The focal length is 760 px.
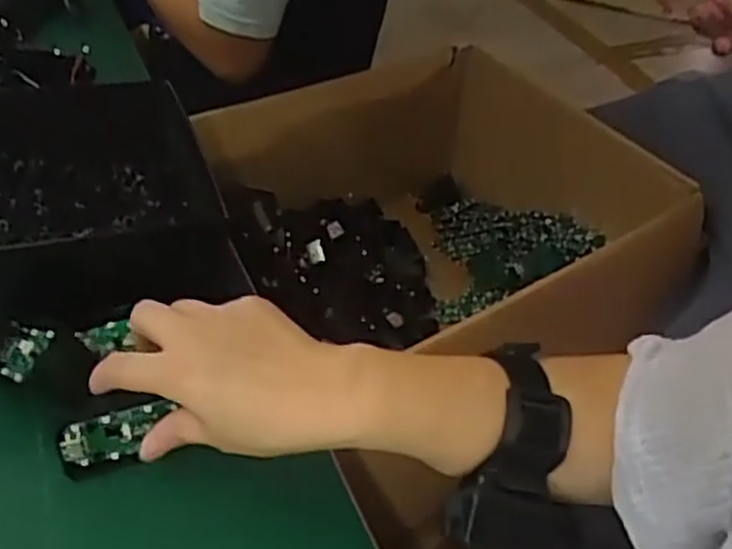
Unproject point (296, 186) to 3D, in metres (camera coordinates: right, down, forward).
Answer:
(-0.092, -0.116, 1.018)

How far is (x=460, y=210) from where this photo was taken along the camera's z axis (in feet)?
3.55

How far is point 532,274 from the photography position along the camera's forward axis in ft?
3.03

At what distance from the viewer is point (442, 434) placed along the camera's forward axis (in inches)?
14.27

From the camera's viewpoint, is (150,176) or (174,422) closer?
(174,422)

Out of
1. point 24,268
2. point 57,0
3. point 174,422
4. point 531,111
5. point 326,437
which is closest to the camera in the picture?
point 326,437

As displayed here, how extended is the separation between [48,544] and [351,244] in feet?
2.13

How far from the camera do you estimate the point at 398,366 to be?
372 millimetres

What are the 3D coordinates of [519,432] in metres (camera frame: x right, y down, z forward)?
(0.074, 0.076, 0.361)

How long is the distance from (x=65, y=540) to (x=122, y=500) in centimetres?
3.4

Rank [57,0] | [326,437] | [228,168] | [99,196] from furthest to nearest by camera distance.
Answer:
[228,168]
[57,0]
[99,196]
[326,437]

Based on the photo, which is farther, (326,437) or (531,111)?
(531,111)

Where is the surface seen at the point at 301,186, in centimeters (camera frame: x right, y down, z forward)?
(-8.5, -11.6, 102.0)

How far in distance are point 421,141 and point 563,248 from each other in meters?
0.25

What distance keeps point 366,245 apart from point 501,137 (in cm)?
24.0

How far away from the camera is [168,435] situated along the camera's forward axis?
0.39 meters

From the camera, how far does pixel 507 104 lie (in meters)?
1.02

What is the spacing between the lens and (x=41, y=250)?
1.405 ft

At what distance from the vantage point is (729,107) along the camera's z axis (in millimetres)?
897

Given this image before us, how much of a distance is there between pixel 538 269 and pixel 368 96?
0.30 m

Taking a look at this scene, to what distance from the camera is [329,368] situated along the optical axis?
14.28 inches

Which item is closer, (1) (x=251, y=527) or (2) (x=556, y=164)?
(1) (x=251, y=527)

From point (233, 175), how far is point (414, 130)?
26.7 cm
